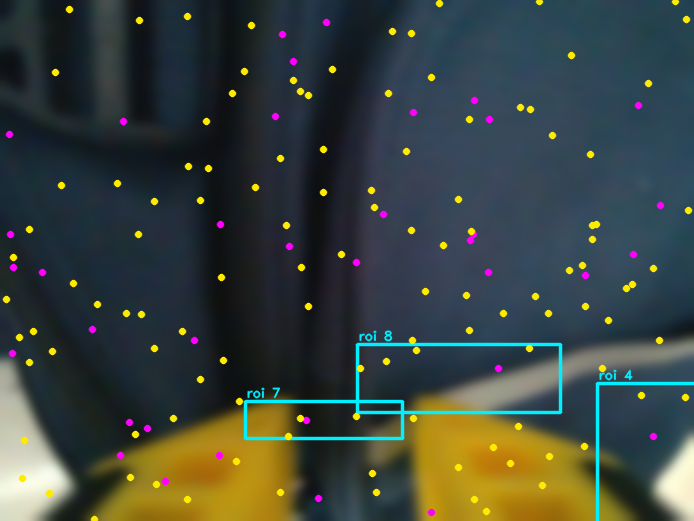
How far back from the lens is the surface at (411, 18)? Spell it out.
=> seventy millimetres
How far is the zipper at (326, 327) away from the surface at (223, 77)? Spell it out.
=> fifty millimetres
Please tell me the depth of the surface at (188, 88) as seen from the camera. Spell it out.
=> seventy-five millimetres
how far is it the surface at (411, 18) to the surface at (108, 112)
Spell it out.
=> fifty-four millimetres
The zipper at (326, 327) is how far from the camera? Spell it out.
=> eighty-five millimetres
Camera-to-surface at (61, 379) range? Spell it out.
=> seventy-nine millimetres
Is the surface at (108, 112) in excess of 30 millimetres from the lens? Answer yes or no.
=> yes
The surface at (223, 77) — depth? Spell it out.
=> seventy-five millimetres
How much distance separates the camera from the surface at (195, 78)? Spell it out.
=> seventy-five millimetres
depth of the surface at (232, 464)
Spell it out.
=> sixty-seven millimetres
